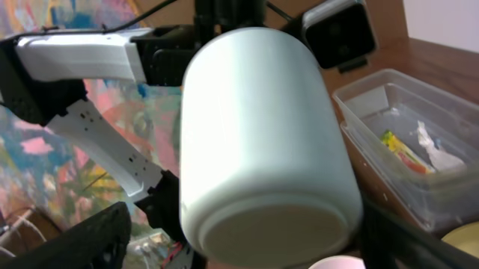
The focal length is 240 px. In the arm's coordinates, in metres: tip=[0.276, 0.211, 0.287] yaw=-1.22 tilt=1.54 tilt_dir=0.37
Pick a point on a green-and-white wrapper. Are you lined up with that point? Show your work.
Green-and-white wrapper: at (409, 152)
Where the gripper would land if lowered straight down: (236, 222)
Offset right in the picture ≈ 0.194 m
Offset up in the picture ≈ 0.293 m
Picture right, in the arm's axes = (cos(yaw), sin(yaw)) = (cos(-1.22), sin(-1.22)) = (0.344, -0.939)
Picture up, in the arm's axes = (-sin(yaw), cos(yaw)) = (0.939, 0.344)
Move = offset right × picture right + offset up × picture up = 0.194 × (0.344, -0.939) + 0.293 × (0.939, 0.344) = (0.342, -0.081) m
New position = tip + move = (0.276, 0.211) + (0.342, -0.081) = (0.618, 0.130) m
Distance to move = √(0.342² + (-0.081)²) = 0.351 m
Lined up (within 0.02 m)? 0.351 ≥ 0.02, so no
